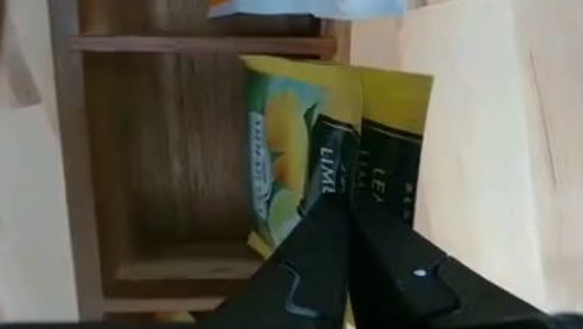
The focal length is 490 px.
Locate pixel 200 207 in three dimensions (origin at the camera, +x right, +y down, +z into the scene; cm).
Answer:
(-3.4, 1.6, 19.0)

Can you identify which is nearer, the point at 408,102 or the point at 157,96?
the point at 408,102

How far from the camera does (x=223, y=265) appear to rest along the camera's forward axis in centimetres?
17.2

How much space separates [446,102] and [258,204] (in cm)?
8.5

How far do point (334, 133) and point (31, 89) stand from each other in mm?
126

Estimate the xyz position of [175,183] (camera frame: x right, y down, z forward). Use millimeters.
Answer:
(-43, 7, 189)

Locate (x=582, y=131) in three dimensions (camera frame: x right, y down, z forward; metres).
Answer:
(0.115, -0.013, 0.191)

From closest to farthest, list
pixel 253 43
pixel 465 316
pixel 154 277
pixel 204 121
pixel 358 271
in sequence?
pixel 465 316
pixel 358 271
pixel 253 43
pixel 154 277
pixel 204 121

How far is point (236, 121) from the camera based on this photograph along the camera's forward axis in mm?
182

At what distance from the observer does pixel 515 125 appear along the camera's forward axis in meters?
0.189

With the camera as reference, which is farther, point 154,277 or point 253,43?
point 154,277

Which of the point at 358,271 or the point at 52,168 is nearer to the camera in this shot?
the point at 358,271

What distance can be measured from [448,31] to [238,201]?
0.100 meters

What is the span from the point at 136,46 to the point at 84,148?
32 mm

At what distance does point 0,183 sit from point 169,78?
76mm

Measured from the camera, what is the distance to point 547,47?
0.181 meters

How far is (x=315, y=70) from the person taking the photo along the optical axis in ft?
0.369

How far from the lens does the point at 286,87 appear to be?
125 mm

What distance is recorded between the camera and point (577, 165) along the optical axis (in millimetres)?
195

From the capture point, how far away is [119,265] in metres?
0.166

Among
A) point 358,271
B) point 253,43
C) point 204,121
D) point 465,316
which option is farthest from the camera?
point 204,121

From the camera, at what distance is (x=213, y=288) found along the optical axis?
157 mm

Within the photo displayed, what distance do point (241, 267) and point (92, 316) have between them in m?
0.047
